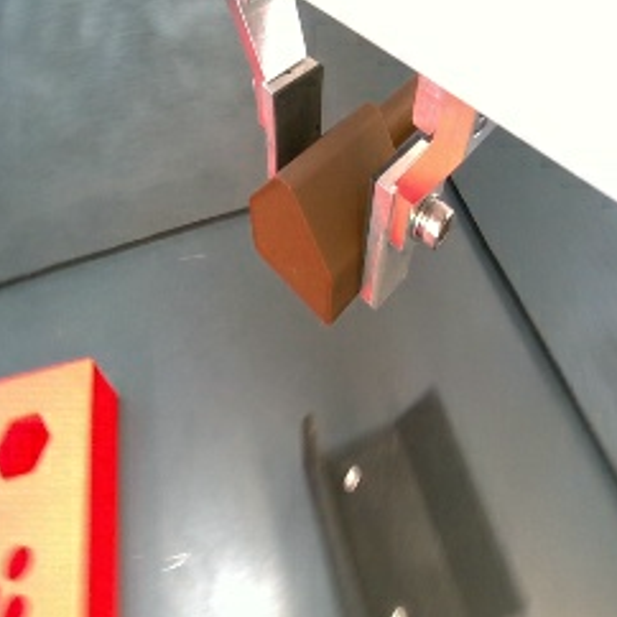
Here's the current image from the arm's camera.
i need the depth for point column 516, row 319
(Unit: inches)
Roughly 14 in
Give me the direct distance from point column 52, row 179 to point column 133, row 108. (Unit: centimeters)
Roughly 9 cm
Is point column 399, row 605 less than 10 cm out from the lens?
No
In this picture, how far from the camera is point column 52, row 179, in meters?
Roughly 0.37 m
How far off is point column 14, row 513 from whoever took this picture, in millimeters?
Roughly 244 mm
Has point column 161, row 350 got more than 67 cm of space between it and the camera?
No
